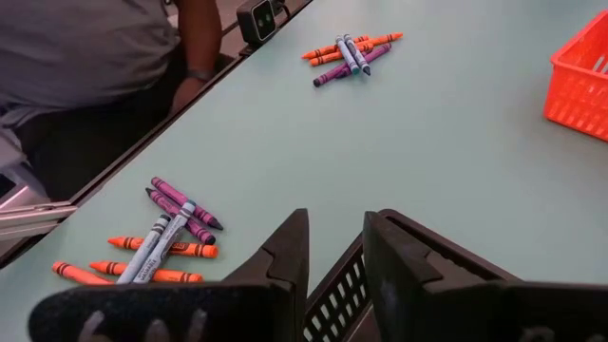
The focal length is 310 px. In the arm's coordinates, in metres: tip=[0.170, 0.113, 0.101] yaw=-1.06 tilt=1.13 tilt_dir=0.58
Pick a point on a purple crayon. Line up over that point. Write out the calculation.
Purple crayon: at (203, 215)
Going straight down, the gripper lands at: (344, 299)
Gap right in the picture ≈ -0.106 m
Gap up in the picture ≈ 0.081 m
Picture right, in the arm's axes = (cos(yaw), sin(yaw)) = (cos(-1.06), sin(-1.06)) = (0.489, -0.872)
Picture up, in the arm's axes = (-sin(yaw), cos(yaw)) = (0.872, 0.489)
Move = gap right × picture right + gap up × picture up = -0.106 × (0.489, -0.872) + 0.081 × (0.872, 0.489) = (0.019, 0.132) m
Goal = tip + move = (0.170, 0.113) + (0.019, 0.132) = (0.189, 0.245) m
Distance to move = √(0.019² + 0.132²) = 0.133 m
Already lined up (within 0.02 m)? 0.133 ≥ 0.02, so no
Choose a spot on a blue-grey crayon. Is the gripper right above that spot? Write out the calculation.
Blue-grey crayon: at (172, 234)
Going straight down, the gripper lands at: (344, 299)
Gap right in the picture ≈ -0.125 m
Gap up in the picture ≈ 0.063 m
Picture right, in the arm's axes = (cos(yaw), sin(yaw)) = (cos(-1.06), sin(-1.06)) = (0.489, -0.872)
Picture up, in the arm's axes = (-sin(yaw), cos(yaw)) = (0.872, 0.489)
Move = gap right × picture right + gap up × picture up = -0.125 × (0.489, -0.872) + 0.063 × (0.872, 0.489) = (-0.006, 0.140) m
Goal = tip + move = (0.170, 0.113) + (-0.006, 0.140) = (0.164, 0.253) m
Distance to move = √((-0.006)² + 0.140²) = 0.140 m
Lined up (within 0.02 m)? 0.140 ≥ 0.02, so no
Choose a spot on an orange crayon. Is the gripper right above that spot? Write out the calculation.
Orange crayon: at (68, 271)
Going straight down, the gripper lands at: (344, 299)
Gap right in the picture ≈ -0.201 m
Gap up in the picture ≈ 0.039 m
Picture right, in the arm's axes = (cos(yaw), sin(yaw)) = (cos(-1.06), sin(-1.06)) = (0.489, -0.872)
Picture up, in the arm's axes = (-sin(yaw), cos(yaw)) = (0.872, 0.489)
Move = gap right × picture right + gap up × picture up = -0.201 × (0.489, -0.872) + 0.039 × (0.872, 0.489) = (-0.064, 0.194) m
Goal = tip + move = (0.170, 0.113) + (-0.064, 0.194) = (0.106, 0.307) m
Distance to move = √((-0.064)² + 0.194²) = 0.204 m
Lined up (within 0.02 m)? 0.204 ≥ 0.02, so no
